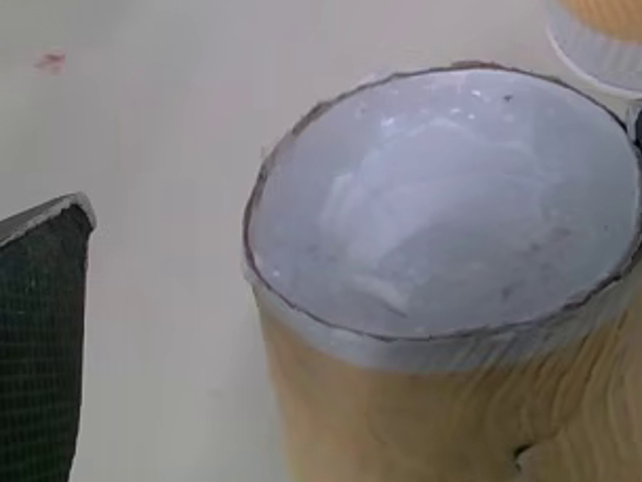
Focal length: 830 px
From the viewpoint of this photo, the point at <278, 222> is 11 centimeters away.
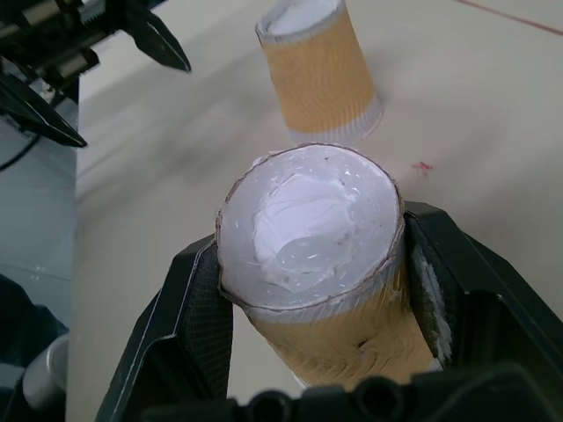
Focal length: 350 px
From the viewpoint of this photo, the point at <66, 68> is 21 centimeters away.
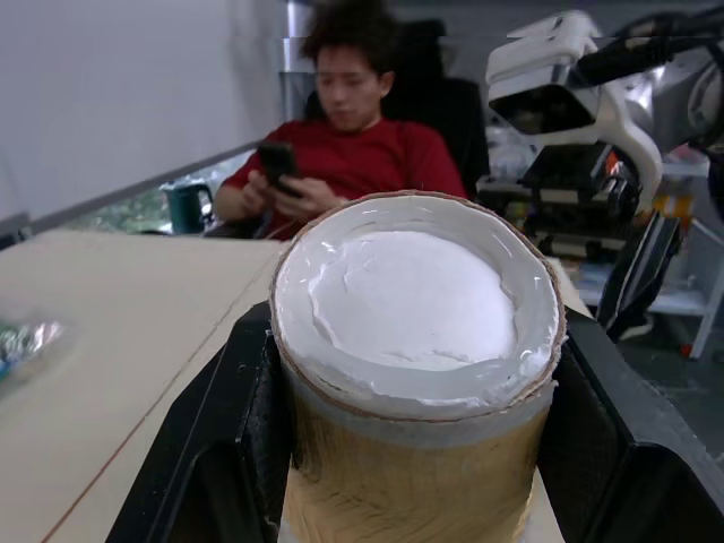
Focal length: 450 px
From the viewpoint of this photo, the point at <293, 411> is 7 centimeters away.
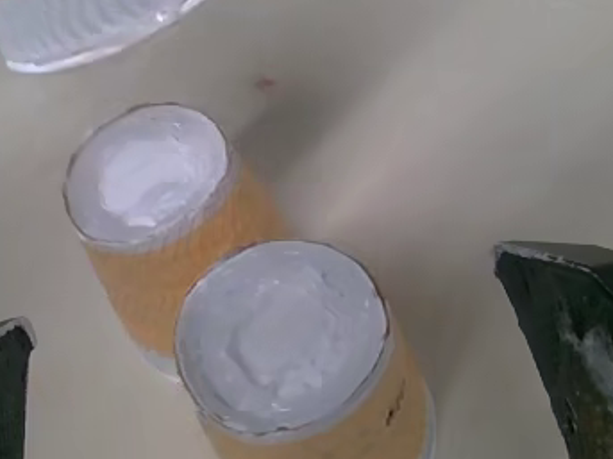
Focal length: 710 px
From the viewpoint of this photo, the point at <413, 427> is 19 centimeters away.
